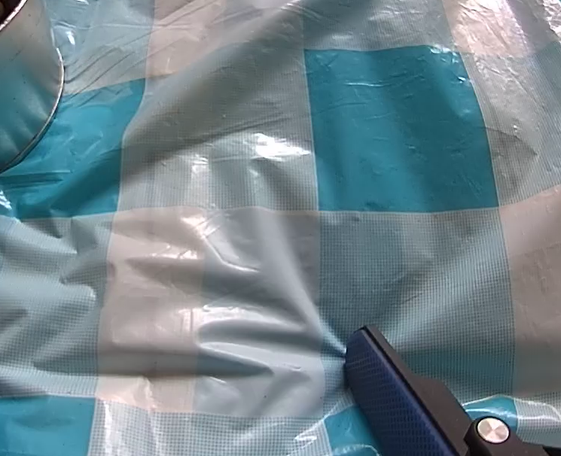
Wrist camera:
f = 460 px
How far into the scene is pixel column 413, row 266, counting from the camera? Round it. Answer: It's roughly 12 centimeters from the lens.
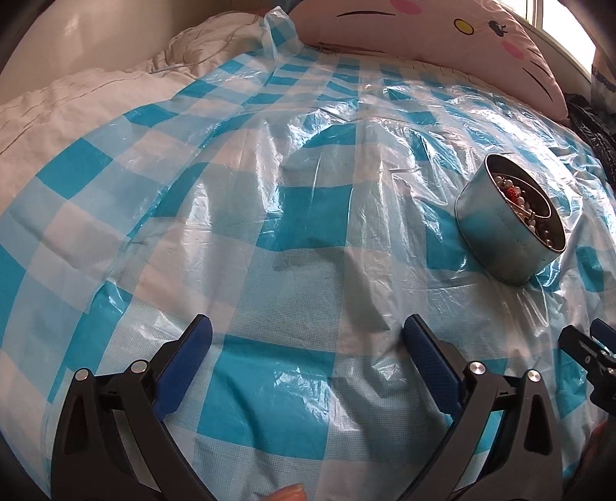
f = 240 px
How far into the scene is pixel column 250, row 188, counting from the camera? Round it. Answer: It's roughly 16 centimeters from the lens.
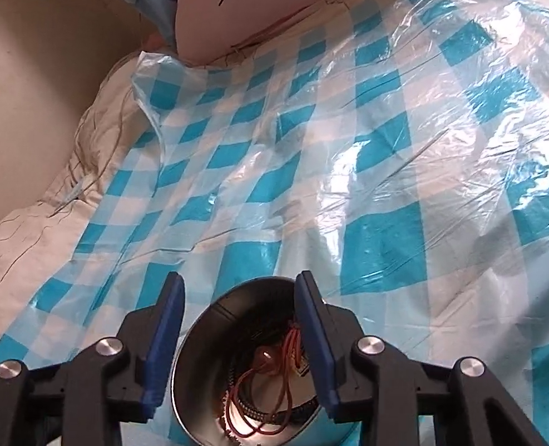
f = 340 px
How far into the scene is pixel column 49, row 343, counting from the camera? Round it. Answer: It's roughly 32 centimeters from the lens.
